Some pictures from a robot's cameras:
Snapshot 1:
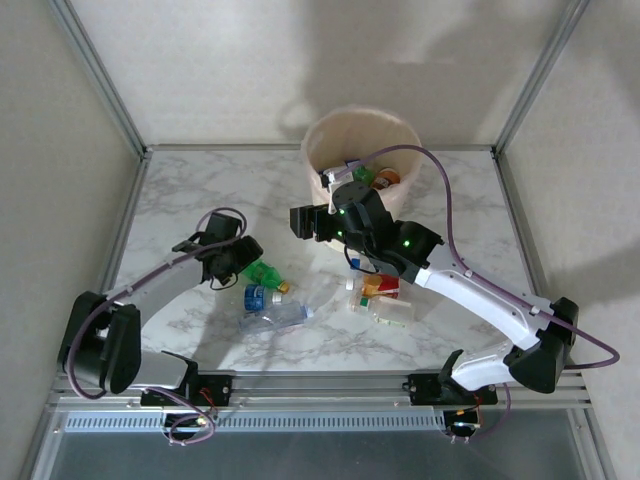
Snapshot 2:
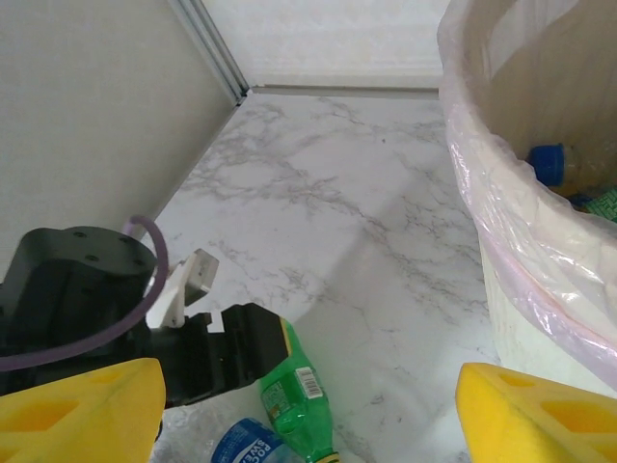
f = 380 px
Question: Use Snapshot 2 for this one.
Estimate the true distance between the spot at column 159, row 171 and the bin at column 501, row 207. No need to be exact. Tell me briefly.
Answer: Straight line: 71cm.

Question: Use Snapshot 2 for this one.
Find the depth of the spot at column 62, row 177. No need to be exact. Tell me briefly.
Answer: Approximately 58cm.

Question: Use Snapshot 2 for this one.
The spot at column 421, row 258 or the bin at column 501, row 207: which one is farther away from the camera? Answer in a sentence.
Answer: The spot at column 421, row 258 is further.

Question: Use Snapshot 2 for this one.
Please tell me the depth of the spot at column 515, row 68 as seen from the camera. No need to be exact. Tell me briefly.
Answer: Roughly 22cm from the viewpoint.

